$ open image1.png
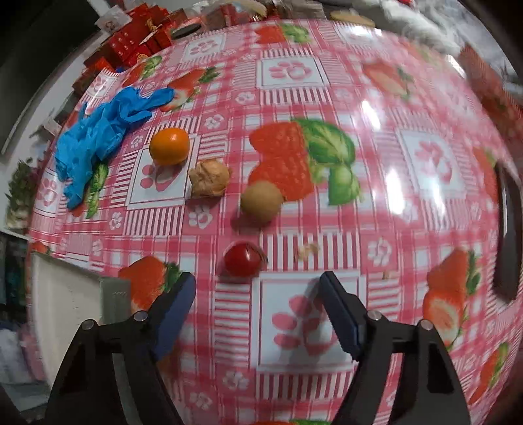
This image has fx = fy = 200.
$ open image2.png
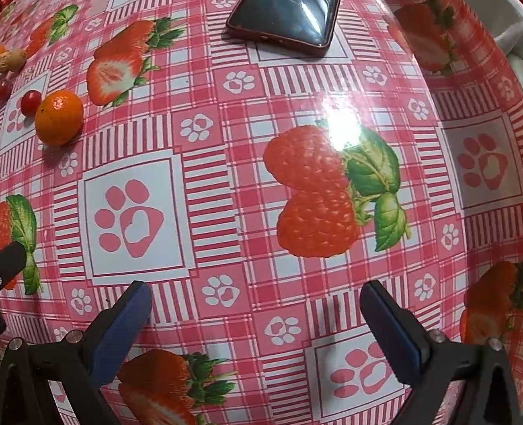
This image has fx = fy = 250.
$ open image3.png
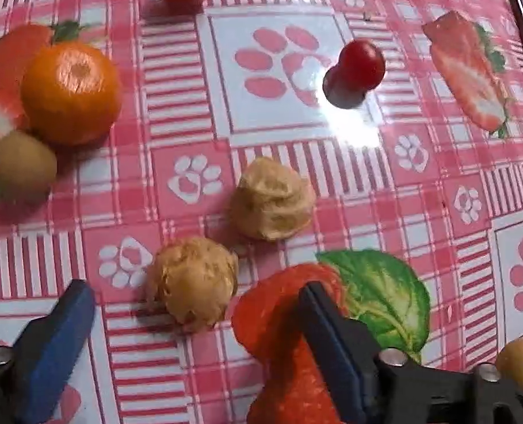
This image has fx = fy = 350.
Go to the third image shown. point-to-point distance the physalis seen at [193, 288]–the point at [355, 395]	5.6 cm
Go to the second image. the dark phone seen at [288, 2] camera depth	16.2 cm
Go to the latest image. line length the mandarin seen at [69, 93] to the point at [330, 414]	15.5 cm
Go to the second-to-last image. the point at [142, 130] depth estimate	15.6 cm
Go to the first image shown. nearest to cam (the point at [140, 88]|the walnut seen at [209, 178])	the walnut seen at [209, 178]
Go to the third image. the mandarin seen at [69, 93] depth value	9.8 cm
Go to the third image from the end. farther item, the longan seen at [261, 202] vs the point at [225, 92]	the point at [225, 92]
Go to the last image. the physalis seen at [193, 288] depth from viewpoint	10.3 cm
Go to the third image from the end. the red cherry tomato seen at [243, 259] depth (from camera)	11.3 cm
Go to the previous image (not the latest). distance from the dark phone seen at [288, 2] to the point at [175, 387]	32.8 cm
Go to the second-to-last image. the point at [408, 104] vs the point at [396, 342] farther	the point at [408, 104]
